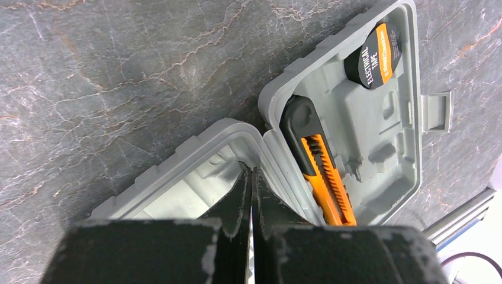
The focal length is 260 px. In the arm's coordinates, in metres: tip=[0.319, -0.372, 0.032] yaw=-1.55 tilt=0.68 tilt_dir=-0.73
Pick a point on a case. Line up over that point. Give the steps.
Case: at (375, 120)
Where the gripper would land: (235, 159)
Error right in the image: about 0.113 m
Error up in the image: about 0.012 m
Image right, in the arm's axes = (cos(yaw), sin(yaw)) = (cos(-1.55), sin(-1.55)) = (0.021, -1.000)
Image up, in the arm's axes = (-sin(yaw), cos(yaw)) = (1.000, 0.021)
Move = error right * image right + error up * image up = 0.113 * (0.021, -1.000) + 0.012 * (1.000, 0.021) = (0.014, -0.113) m
New position = tip + move = (0.319, -0.372) + (0.014, -0.113) = (0.333, -0.485) m
Distance to move = sqrt(0.014^2 + (-0.113)^2) = 0.114 m
Lined up before the move (within 0.02 m)? 0.114 >= 0.02, so no
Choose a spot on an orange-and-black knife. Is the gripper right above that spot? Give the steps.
Orange-and-black knife: at (300, 122)
Where the gripper would land: (235, 159)
Error right in the image: about 0.033 m
Error up in the image: about 0.026 m
Image right, in the arm's axes = (cos(yaw), sin(yaw)) = (cos(-1.55), sin(-1.55)) = (0.021, -1.000)
Image up, in the arm's axes = (-sin(yaw), cos(yaw)) = (1.000, 0.021)
Move = error right * image right + error up * image up = 0.033 * (0.021, -1.000) + 0.026 * (1.000, 0.021) = (0.027, -0.032) m
New position = tip + move = (0.319, -0.372) + (0.027, -0.032) = (0.346, -0.404) m
Distance to move = sqrt(0.027^2 + (-0.032)^2) = 0.042 m
Lined up (within 0.02 m)? 0.042 >= 0.02, so no
